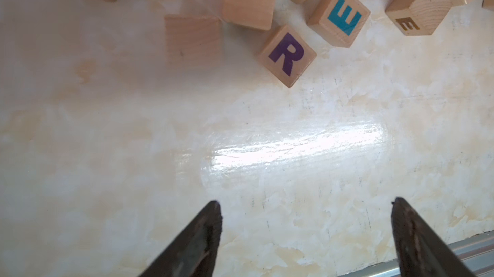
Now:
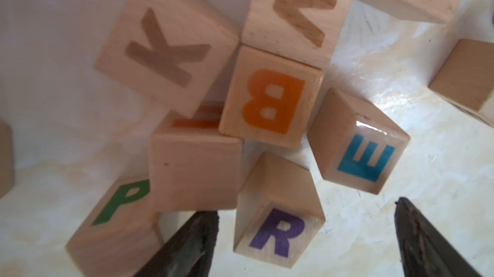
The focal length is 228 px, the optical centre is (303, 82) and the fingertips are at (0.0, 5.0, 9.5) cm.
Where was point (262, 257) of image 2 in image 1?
[274, 70]
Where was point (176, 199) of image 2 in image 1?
[237, 12]
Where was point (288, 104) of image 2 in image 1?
out of view
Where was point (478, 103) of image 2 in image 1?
[409, 4]
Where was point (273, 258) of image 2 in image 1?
[281, 73]
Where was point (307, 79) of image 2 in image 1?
out of view
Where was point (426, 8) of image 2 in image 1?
out of view
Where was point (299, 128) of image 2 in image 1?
out of view
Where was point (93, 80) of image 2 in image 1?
out of view
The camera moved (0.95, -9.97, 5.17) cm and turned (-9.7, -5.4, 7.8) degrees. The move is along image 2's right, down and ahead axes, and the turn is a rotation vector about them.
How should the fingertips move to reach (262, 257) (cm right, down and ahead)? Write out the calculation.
In image 1: (274, 70)
Lens distortion: small
With the camera's turn undone = (274, 70) rotated by (9.7, 5.4, -7.8) degrees = (291, 34)
Shift in y = 34 - 257 = -223 px
Pixels from centre = 34 - 82 = -48 px
Depth = (focal length · move down - pixels from centre · move ahead) / shift = (228 · (-9.97) - (-48) · 5.17) / (-223) = (-2273.16 - (-248.16)) / (-223) = -2025 / (-223) = 9.1 cm
Right of the camera ≈ -1.6 cm
Down from the camera ≈ 6.6 cm
Offset = (right, down, depth) - fingertips = (-1.6, 6.6, 9.1) - (0.0, 5.0, 9.5) = (-1.6, 1.6, -0.4) cm
Between the fingers? maybe
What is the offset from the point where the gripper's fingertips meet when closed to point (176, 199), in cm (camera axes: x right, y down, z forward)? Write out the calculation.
In image 1: (237, 12)
Lens distortion: small
With the camera's turn undone = (237, 12) rotated by (9.7, 5.4, -7.8) degrees = (244, -22)
Shift in y = -22 - 199 = -221 px
Pixels from centre = -22 - 82 = -104 px
Depth = (focal length · move down - pixels from centre · move ahead) / shift = (228 · (-9.97) - (-104) · 5.17) / (-221) = (-2273.16 - (-537.68)) / (-221) = -1735.48 / (-221) = 7.9 cm
Right of the camera ≈ -4.4 cm
Down from the camera ≈ 3.8 cm
Offset = (right, down, depth) - fingertips = (-4.4, 3.8, 7.9) - (0.0, 5.0, 9.5) = (-4.4, -1.2, -1.6) cm
Between the fingers? no
